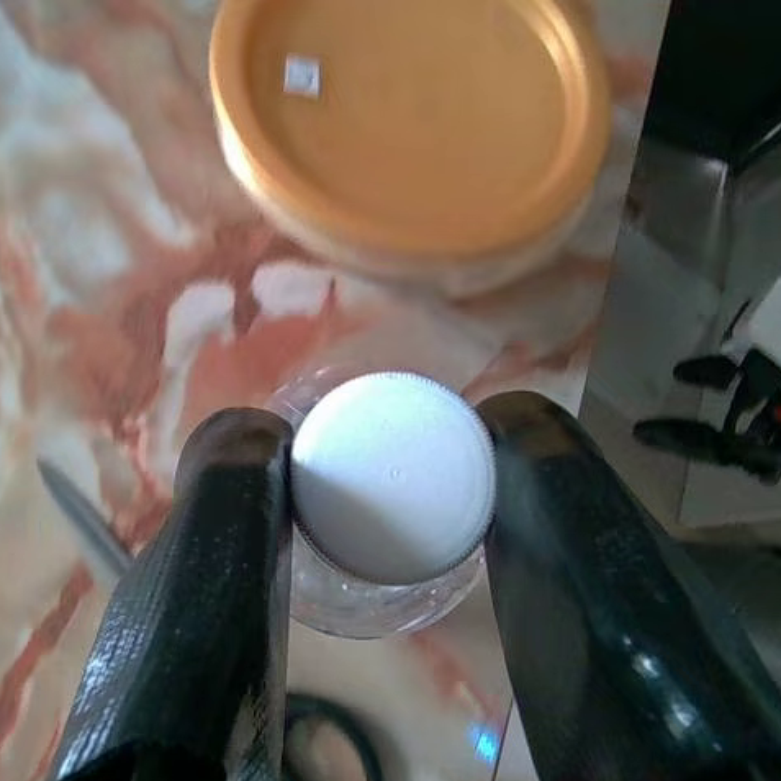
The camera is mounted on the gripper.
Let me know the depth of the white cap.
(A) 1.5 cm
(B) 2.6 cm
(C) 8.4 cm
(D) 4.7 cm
(C) 8.4 cm
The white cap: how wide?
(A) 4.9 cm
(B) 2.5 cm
(B) 2.5 cm
